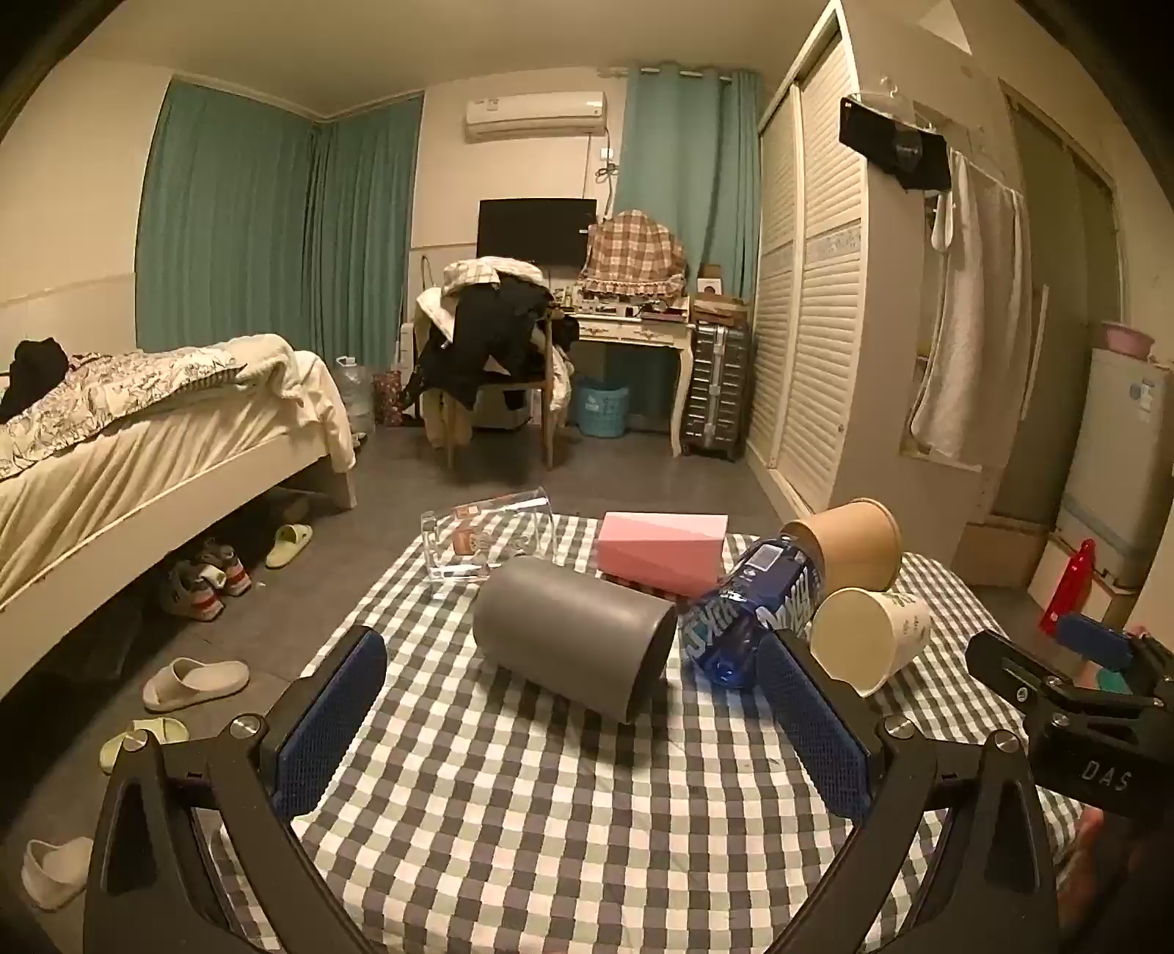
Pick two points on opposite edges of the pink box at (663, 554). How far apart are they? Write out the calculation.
Actual size: about 9.6 cm
Endpoints: (596, 553), (722, 556)
Apparent size = sqrt((722 - 596)^2 + (556 - 553)^2) = 126 px
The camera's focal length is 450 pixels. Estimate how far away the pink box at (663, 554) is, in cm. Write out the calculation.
Distance = focal length * actual size / apparent size = 450 * 9.6 / 126 = 34.3 cm
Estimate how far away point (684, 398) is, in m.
2.254
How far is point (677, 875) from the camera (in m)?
0.141
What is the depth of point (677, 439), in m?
2.347
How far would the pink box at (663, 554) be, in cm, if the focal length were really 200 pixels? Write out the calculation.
Distance = focal length * actual size / apparent size = 200 * 9.6 / 126 = 15.2 cm
